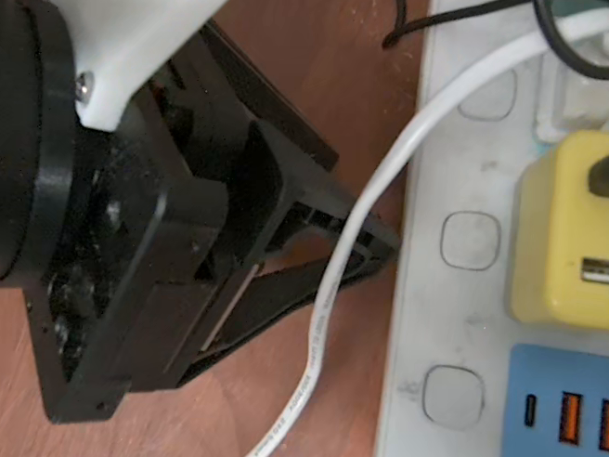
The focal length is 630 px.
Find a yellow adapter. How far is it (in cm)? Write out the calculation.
Position in the image: (598, 249)
Opposite edges: (591, 329), (607, 132)
Size in pixels = sqrt((607 - 591)^2 + (329 - 132)^2) = 198 px
Actual size ≈ 4.2 cm
Depth = focal length * actual size / size in pixels = 630 * 4.2 / 198 = 13.4 cm
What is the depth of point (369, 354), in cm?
21.0
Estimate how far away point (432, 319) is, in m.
0.185
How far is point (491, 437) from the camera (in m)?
0.178
